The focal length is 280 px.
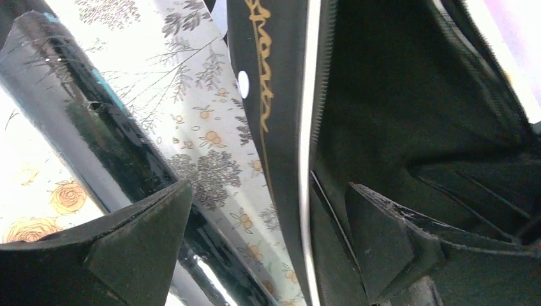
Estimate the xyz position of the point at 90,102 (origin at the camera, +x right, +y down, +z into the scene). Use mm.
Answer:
(-136, -40, 203)

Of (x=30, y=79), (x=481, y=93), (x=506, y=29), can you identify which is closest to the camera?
(x=481, y=93)

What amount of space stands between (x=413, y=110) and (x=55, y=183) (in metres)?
0.306

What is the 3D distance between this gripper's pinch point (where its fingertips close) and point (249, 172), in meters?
0.158

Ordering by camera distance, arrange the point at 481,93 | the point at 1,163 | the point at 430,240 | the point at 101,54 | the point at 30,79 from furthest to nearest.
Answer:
the point at 101,54, the point at 1,163, the point at 30,79, the point at 481,93, the point at 430,240

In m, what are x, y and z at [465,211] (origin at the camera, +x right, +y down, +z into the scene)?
(0.146, 0.042, 0.204)

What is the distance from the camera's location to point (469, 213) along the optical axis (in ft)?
0.662

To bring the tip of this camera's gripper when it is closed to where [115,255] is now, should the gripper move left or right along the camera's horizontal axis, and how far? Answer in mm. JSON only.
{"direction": "left", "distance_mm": 43}

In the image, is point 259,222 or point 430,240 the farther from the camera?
point 259,222

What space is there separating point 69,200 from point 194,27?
0.215 m

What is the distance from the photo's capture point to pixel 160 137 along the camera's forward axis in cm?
27.7

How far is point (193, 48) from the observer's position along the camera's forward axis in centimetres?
29.9

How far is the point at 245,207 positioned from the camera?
0.982 ft

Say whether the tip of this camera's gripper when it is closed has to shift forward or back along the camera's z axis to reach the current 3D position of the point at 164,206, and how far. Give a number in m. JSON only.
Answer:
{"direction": "back", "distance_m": 0.035}

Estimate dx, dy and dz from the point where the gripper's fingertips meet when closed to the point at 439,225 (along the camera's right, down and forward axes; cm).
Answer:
(5.8, 0.4, -5.9)

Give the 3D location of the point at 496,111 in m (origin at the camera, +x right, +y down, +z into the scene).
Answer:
(0.138, -0.027, 0.167)

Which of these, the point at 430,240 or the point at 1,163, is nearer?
the point at 430,240

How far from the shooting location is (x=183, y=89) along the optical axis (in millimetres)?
290

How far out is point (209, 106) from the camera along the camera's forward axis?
0.298 meters

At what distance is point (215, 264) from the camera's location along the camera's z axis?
22.4cm

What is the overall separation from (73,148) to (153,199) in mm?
137

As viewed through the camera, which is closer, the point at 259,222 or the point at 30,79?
the point at 30,79

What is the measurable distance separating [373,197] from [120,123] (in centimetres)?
19.3

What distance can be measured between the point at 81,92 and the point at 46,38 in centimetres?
4.7

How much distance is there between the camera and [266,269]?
30.0 centimetres

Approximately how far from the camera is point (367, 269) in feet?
0.387

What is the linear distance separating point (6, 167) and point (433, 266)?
0.313 metres
